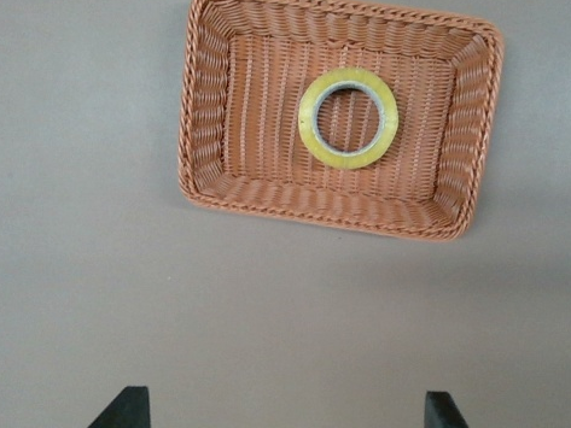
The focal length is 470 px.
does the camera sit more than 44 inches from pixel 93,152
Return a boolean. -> False
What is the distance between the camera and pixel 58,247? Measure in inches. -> 25.7
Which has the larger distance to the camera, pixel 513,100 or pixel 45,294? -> pixel 45,294
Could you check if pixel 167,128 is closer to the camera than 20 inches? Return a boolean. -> False
